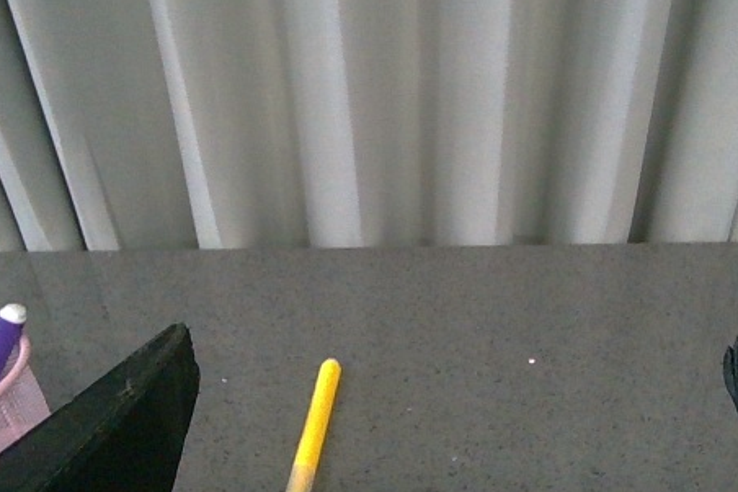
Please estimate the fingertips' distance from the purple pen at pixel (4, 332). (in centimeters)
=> The gap between the jaw tips and the purple pen at pixel (4, 332) is about 37.5cm.
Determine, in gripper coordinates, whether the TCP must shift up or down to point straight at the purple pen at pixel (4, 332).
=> In gripper coordinates, pointing straight at the purple pen at pixel (4, 332) requires the gripper to move down.
